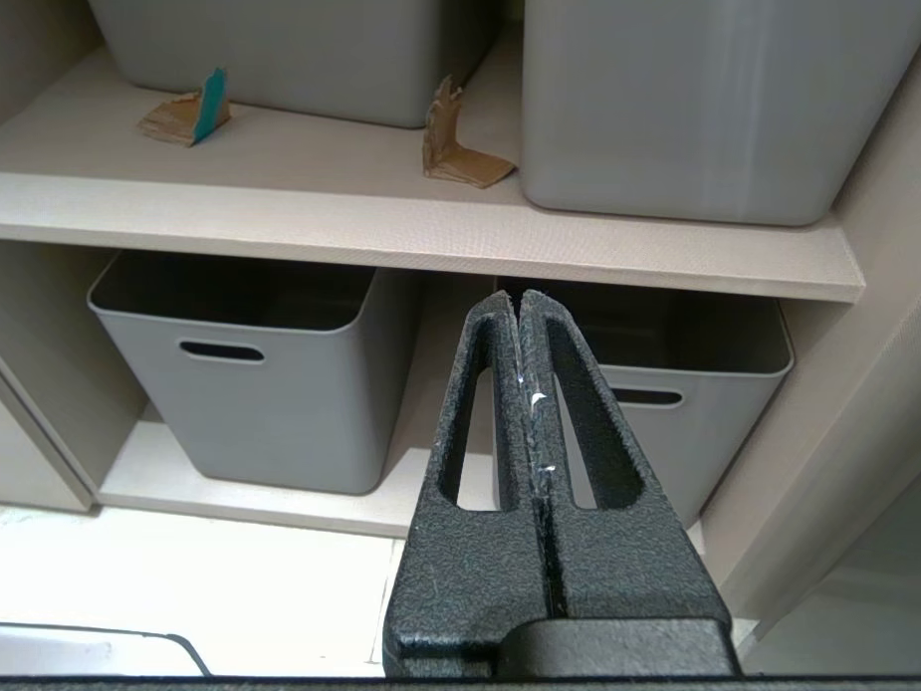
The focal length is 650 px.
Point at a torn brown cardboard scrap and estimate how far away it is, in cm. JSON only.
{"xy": [458, 164], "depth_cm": 53.3}
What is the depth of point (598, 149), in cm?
44.1
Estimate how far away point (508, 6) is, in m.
0.746
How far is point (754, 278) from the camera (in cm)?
44.7
